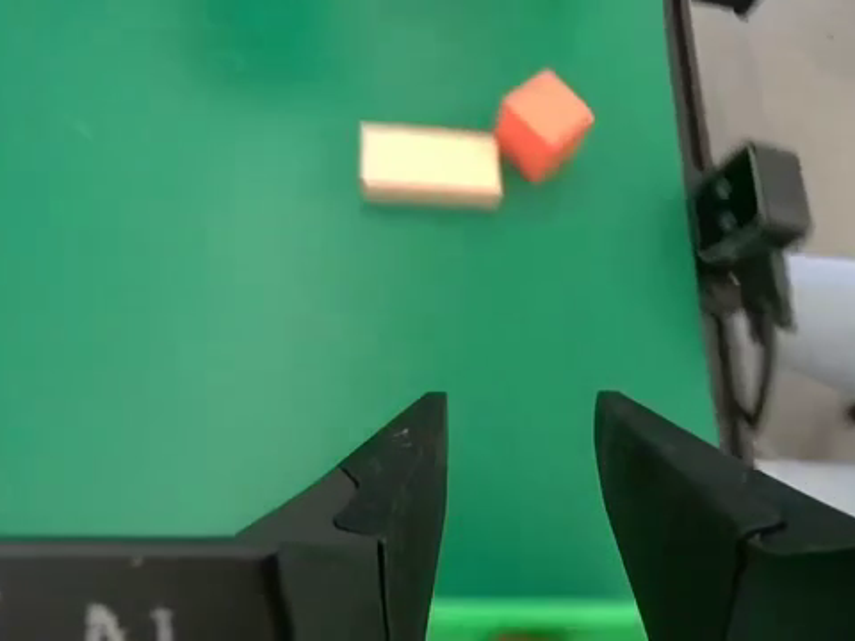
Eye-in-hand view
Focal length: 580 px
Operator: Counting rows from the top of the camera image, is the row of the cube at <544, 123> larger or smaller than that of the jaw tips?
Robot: The row number is smaller for the cube at <544, 123>.
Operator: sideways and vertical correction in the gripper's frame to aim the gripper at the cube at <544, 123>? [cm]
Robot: You'd move 2.2 cm to the right and 5.3 cm up.
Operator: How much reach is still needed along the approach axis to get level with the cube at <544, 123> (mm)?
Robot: Roughly 169 mm.
